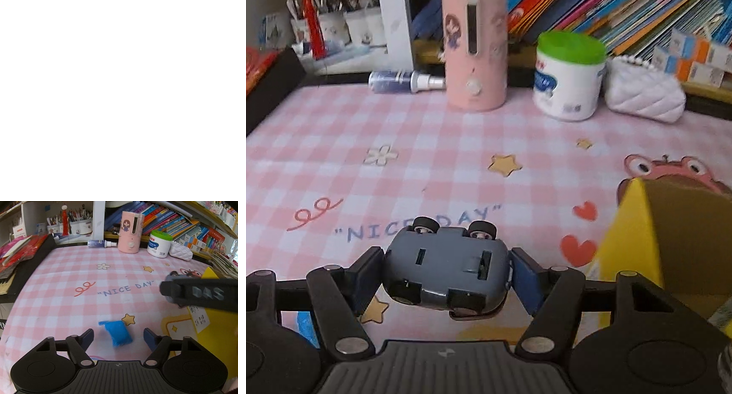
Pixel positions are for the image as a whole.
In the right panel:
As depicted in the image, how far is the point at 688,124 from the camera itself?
43.8 cm

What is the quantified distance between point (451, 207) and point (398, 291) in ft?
0.597

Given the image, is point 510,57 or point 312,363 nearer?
point 312,363

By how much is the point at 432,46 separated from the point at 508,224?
1.174 feet

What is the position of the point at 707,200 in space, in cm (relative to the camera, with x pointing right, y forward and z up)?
(13.7, 16.3, -0.5)

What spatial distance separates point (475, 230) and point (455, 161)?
21.3cm

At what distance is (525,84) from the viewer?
47.7 centimetres

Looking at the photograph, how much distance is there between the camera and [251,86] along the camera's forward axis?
0.375 meters

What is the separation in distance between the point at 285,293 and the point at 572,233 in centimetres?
25.2

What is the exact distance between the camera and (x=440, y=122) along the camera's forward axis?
404 millimetres

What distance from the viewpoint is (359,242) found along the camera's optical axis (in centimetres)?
26.9

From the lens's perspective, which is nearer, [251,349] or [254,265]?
[251,349]

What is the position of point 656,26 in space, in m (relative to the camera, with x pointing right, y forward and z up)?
(0.311, 0.448, 0.292)

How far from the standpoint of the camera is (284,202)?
11.58 inches

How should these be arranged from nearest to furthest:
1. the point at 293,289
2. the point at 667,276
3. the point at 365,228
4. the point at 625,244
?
the point at 293,289, the point at 625,244, the point at 667,276, the point at 365,228

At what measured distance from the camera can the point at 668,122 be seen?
421 mm

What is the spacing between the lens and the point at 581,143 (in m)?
0.383

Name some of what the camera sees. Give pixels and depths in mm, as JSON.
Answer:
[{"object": "yellow cardboard box", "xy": [634, 236], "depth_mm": 153}, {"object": "grey toy car", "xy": [447, 268], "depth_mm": 129}]
